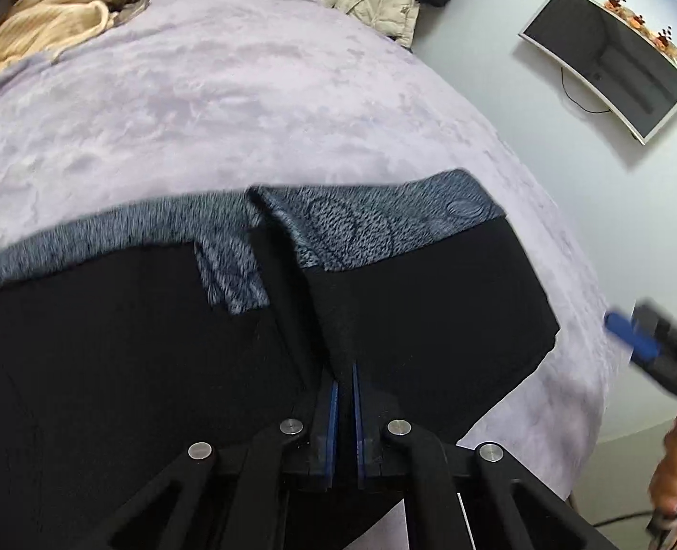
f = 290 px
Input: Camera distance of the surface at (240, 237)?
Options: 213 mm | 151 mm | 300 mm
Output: 151 mm
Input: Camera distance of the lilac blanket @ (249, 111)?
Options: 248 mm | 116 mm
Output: 248 mm
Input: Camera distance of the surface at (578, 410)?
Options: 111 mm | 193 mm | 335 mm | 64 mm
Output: 193 mm
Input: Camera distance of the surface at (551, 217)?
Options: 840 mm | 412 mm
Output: 412 mm
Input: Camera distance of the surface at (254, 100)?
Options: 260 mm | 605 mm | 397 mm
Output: 260 mm
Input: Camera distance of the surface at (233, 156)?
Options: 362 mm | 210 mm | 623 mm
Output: 210 mm
